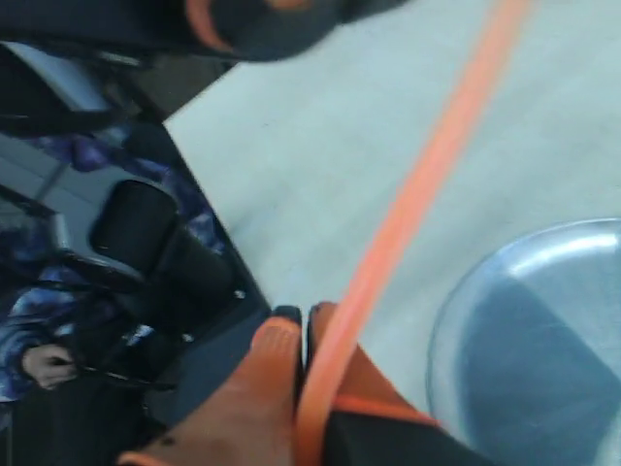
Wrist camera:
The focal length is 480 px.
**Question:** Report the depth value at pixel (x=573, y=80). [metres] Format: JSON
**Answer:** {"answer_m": 0.503}

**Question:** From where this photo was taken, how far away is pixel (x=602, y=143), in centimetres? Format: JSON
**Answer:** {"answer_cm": 44.6}

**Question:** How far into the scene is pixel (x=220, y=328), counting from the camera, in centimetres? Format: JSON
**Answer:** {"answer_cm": 51.1}

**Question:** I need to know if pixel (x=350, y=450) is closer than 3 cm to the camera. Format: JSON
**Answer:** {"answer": false}

